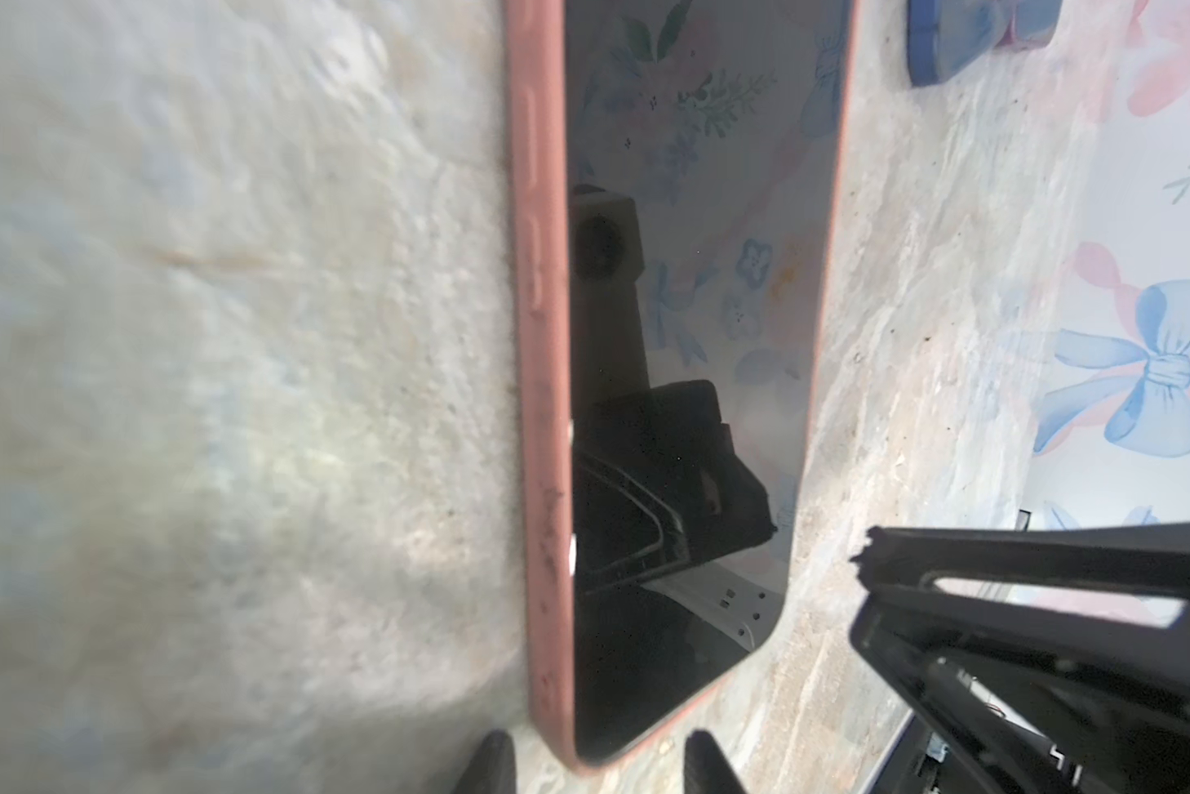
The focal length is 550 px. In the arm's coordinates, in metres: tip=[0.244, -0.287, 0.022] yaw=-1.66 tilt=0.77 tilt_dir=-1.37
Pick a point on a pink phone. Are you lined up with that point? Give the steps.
Pink phone: pixel (680, 51)
Going straight down, the gripper lands at: (579, 752)
Gap right in the image ≈ 0.024 m
Gap up in the image ≈ 0.108 m
Image right, in the arm's axes = (cos(yaw), sin(yaw)) = (cos(-1.66), sin(-1.66)) = (-0.089, -0.996)
Image up, in the arm's axes = (-sin(yaw), cos(yaw)) = (0.996, -0.089)
Move = gap right * image right + gap up * image up = 0.024 * (-0.089, -0.996) + 0.108 * (0.996, -0.089) = (0.105, -0.034) m
Target = tip + move = (0.244, -0.287) + (0.105, -0.034) = (0.349, -0.321) m
Distance to move = sqrt(0.105^2 + (-0.034)^2) = 0.110 m
Lined up (within 0.02 m)? 0.110 >= 0.02, so no
